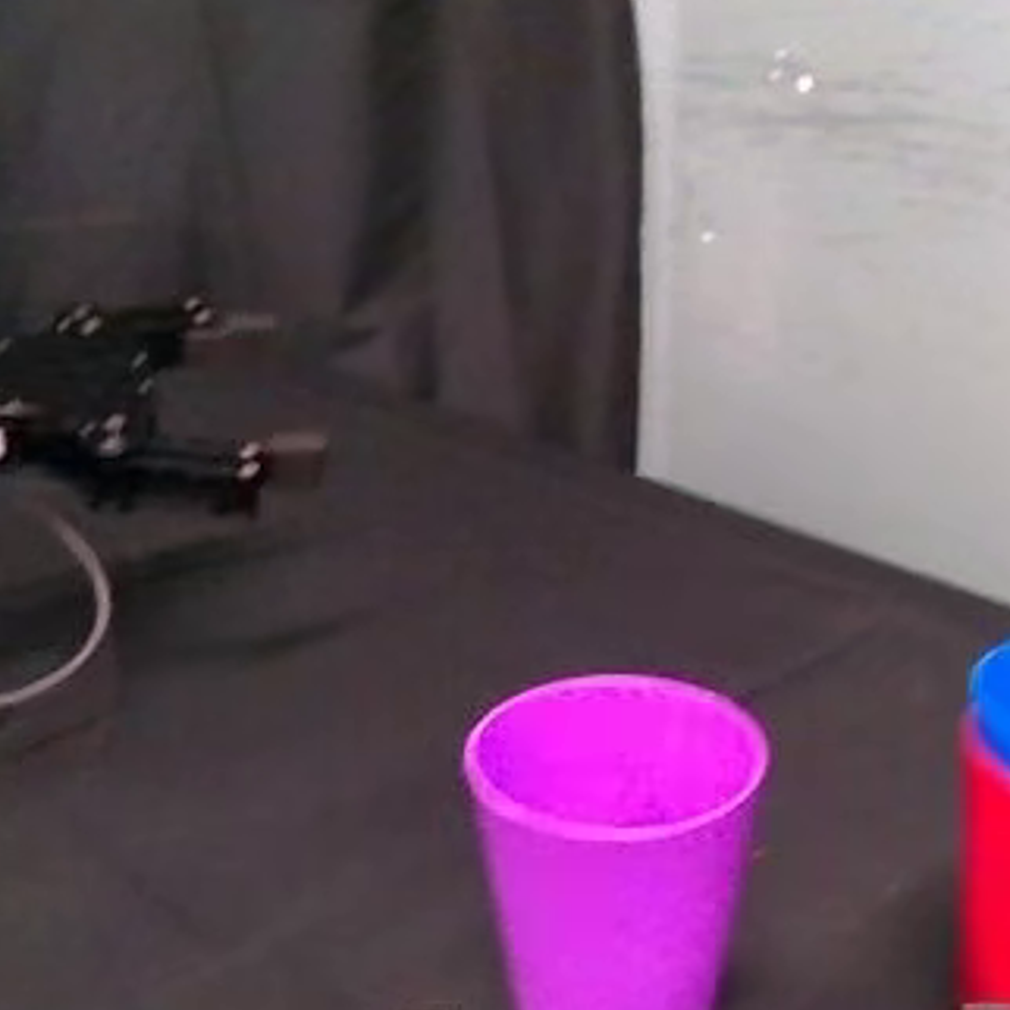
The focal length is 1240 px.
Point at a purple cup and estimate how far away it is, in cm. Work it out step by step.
Pixel: (616, 870)
Edges: (483, 857), (734, 910)
Size in pixels = √((734 − 483)² + (910 − 857)²) = 257 px
Real size ≈ 5.5 cm
Distance = focal length × real size / size in pixels = 1240 × 5.5 / 257 = 26.5 cm
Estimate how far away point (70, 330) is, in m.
0.427
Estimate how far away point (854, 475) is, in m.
0.911
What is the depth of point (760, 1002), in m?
0.312
